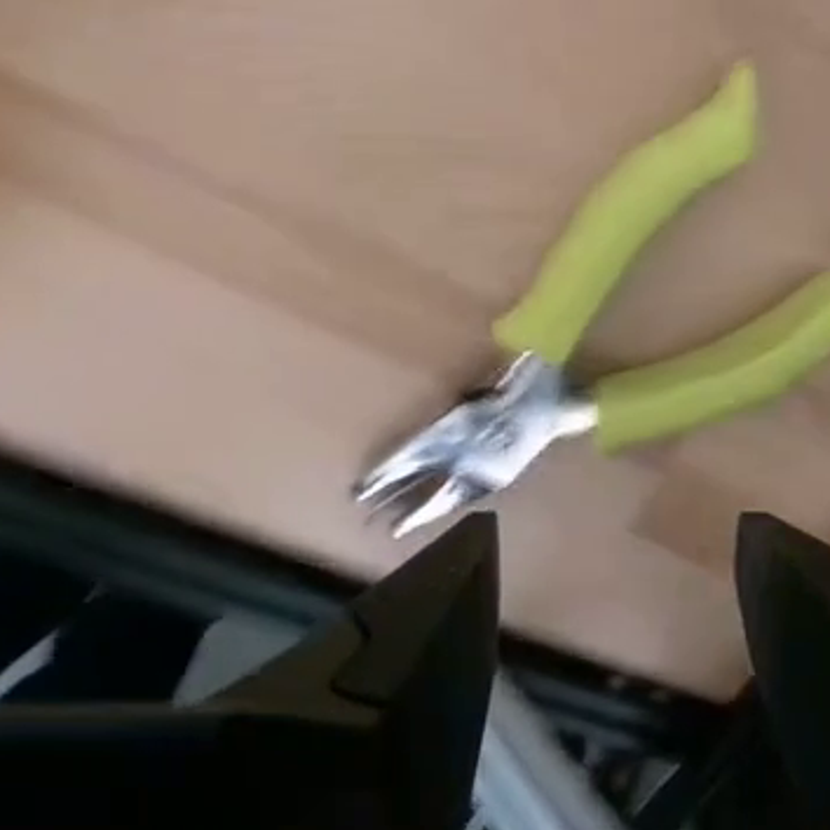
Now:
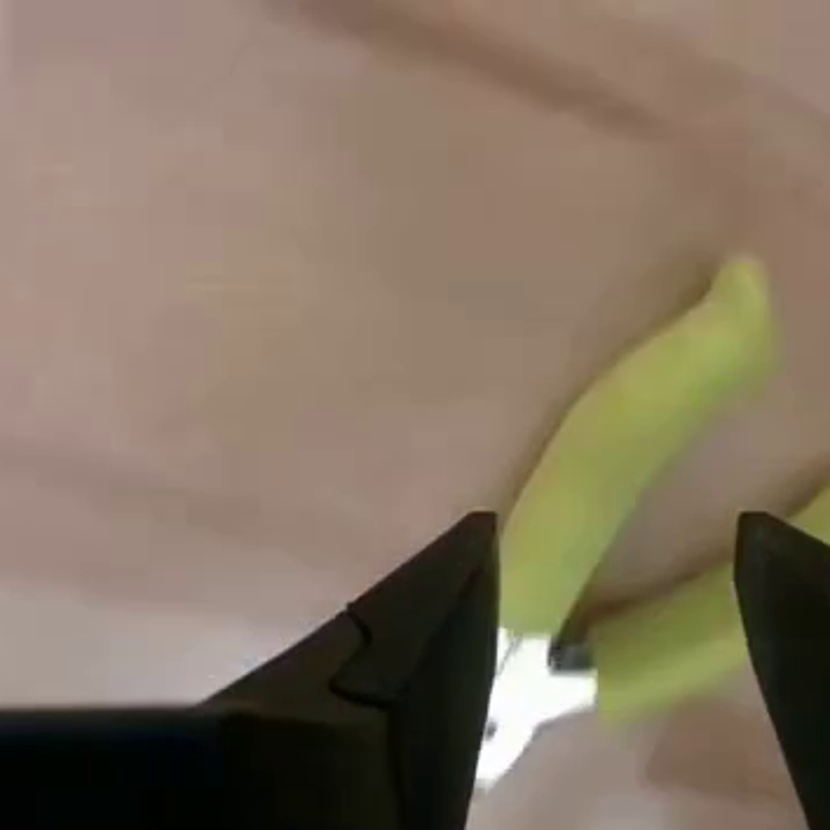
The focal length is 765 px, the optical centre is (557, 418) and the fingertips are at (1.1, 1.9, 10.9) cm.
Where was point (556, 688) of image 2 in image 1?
[562, 413]
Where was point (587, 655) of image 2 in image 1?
[586, 396]
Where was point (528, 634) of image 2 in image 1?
[542, 359]
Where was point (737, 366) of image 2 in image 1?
[725, 152]
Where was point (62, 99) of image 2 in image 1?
out of view
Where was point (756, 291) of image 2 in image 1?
[752, 95]
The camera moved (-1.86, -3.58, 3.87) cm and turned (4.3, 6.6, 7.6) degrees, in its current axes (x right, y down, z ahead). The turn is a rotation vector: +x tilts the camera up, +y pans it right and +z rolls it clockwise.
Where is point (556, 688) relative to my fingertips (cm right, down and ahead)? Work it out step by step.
In image 1: (562, 413)
Lens distortion: small
With the camera's turn undone = (562, 413) rotated by (-4.3, -6.6, -7.6) degrees = (477, 476)
Shift in y = 476 - 688 = -212 px
Pixels from centre = 476 - 418 = 58 px
Depth = (focal length · move down - pixels from centre · move ahead) / shift = (765 · (-3.58) - 58 · 3.87) / (-212) = (-2738.7 - 224.46) / (-212) = -2963.16 / (-212) = 14.0 cm
Right of the camera = (x - centre x) · depth / focal length = (556 - 557) · 14.0 / 765 = 0.0 cm
Down from the camera = (y - centre y) · depth / focal length = (688 - 418) · 14.0 / 765 = 4.9 cm
From the fingertips = (right, down, depth) - fingertips = (0.0, 4.9, 14.0) - (1.1, 1.9, 10.9) = (-1.1, 3.0, 3.1) cm
Would closing now pinch that exact spot? no
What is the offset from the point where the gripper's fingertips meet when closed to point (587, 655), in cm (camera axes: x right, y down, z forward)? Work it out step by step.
In image 1: (586, 396)
Lens distortion: small
With the camera's turn undone = (586, 396) rotated by (-4.3, -6.6, -7.6) degrees = (499, 456)
Shift in y = 456 - 655 = -199 px
Pixels from centre = 456 - 418 = 38 px
Depth = (focal length · move down - pixels from centre · move ahead) / shift = (765 · (-3.58) - 38 · 3.87) / (-199) = (-2738.7 - 147.06) / (-199) = -2885.76 / (-199) = 14.5 cm
Right of the camera = (x - centre x) · depth / focal length = (587 - 557) · 14.5 / 765 = 0.6 cm
Down from the camera = (y - centre y) · depth / focal length = (655 - 418) · 14.5 / 765 = 4.5 cm
From the fingertips = (right, down, depth) - fingertips = (0.6, 4.5, 14.5) - (1.1, 1.9, 10.9) = (-0.5, 2.6, 3.6) cm
Would closing now pinch that exact spot? no
